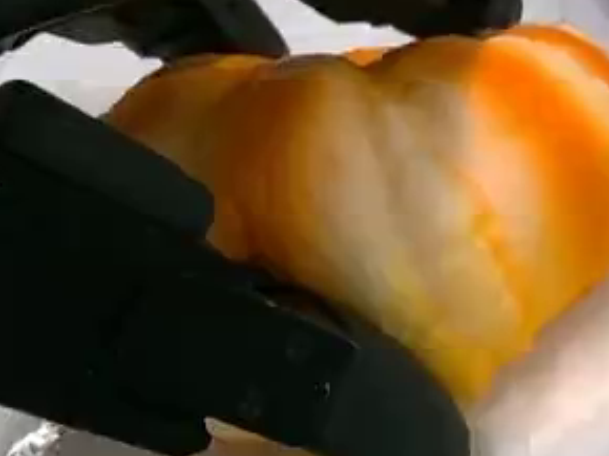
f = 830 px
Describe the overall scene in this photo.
A close-up shows black gripper parts around a shiny, bumpy object in orange, yellow and cream that looks like a bread roll. The background is pale grey or white, and the image is somewhat blurry.

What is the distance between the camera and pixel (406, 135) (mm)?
115 millimetres.

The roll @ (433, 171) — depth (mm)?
115 millimetres.

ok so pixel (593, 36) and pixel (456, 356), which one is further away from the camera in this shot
Pixel (593, 36).

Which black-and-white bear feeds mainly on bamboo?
The giant panda

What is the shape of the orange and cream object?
It is rounded and bulging, with soft lobes and creases.

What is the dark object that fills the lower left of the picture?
It is a black finger or jaw of the gripper.

